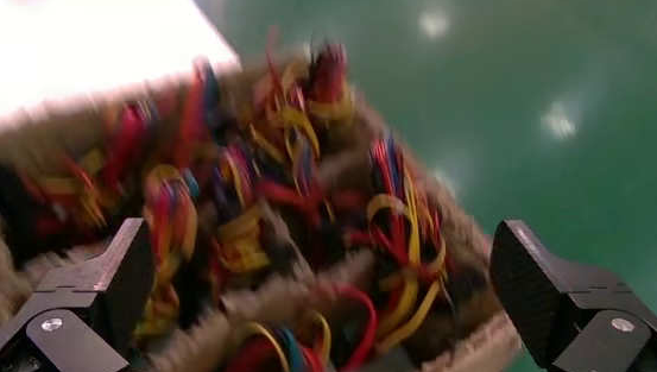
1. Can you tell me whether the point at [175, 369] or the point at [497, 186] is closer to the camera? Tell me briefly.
The point at [175, 369], it seems.
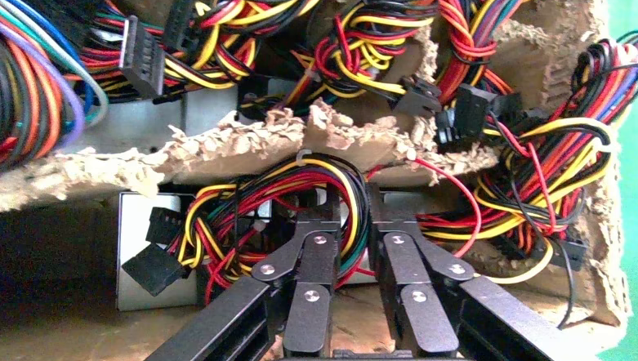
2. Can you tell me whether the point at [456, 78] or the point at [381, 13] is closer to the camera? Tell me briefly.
The point at [381, 13], it seems.
